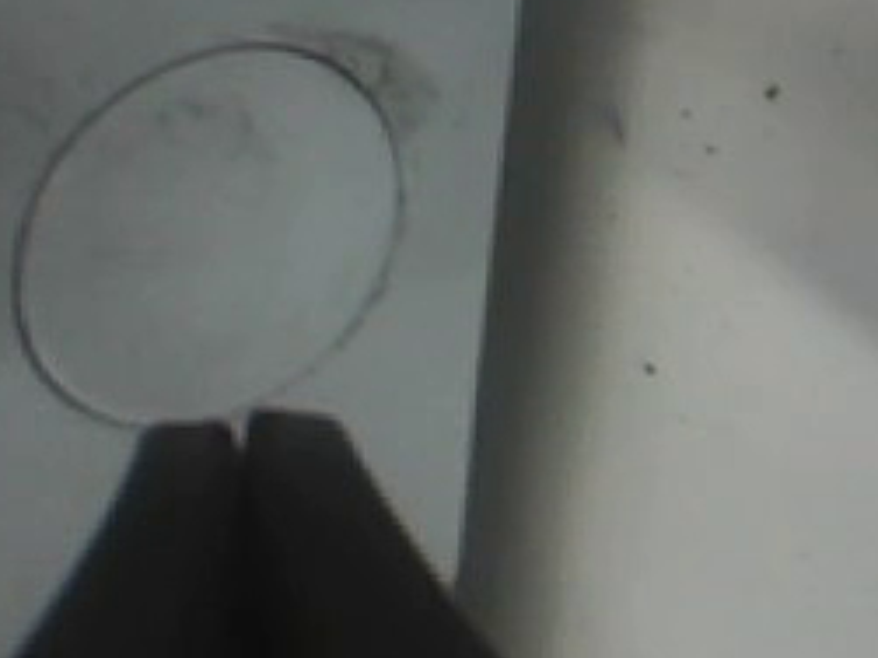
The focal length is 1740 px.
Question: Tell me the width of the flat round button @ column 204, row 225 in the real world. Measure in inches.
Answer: 1.4 inches.

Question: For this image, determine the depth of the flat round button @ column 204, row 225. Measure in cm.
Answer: 14.1 centimetres.

